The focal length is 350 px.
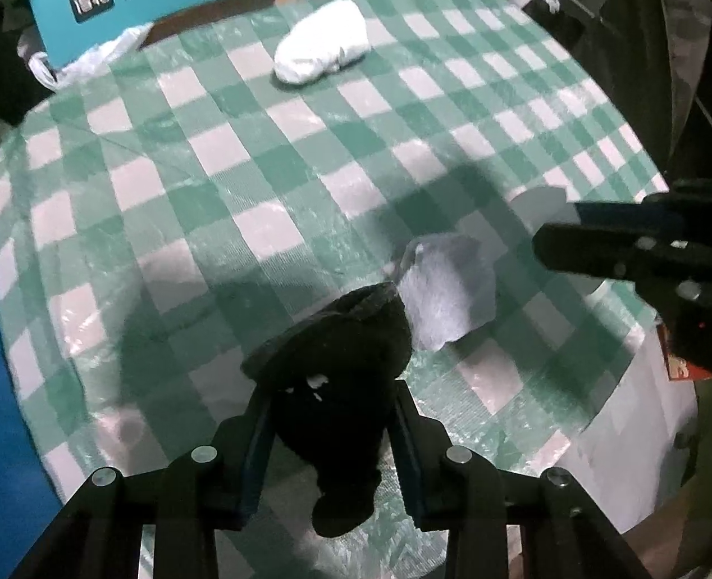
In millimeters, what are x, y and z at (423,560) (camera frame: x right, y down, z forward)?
(37, 134, 131)

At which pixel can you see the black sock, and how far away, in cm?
[337, 388], 9.7 cm

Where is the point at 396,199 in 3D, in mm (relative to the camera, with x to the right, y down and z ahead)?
(26, -57, 212)

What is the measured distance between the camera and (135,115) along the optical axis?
0.18m

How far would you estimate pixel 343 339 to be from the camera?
0.10 meters

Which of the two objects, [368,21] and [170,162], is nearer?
[170,162]

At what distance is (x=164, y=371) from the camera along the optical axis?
0.14 m

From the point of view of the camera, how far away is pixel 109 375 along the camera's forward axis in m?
0.13

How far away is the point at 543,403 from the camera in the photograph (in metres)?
0.17

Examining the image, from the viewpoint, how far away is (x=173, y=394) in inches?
5.57

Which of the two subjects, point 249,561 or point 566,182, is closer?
point 249,561

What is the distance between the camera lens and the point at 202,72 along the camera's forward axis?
0.20 metres

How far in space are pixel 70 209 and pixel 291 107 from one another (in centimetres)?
16.1

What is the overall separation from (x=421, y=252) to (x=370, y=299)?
0.178 feet

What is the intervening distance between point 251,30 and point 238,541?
0.34 m

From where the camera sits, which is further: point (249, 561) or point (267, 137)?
point (267, 137)

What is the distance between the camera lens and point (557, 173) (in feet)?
0.83

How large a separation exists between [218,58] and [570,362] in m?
0.32
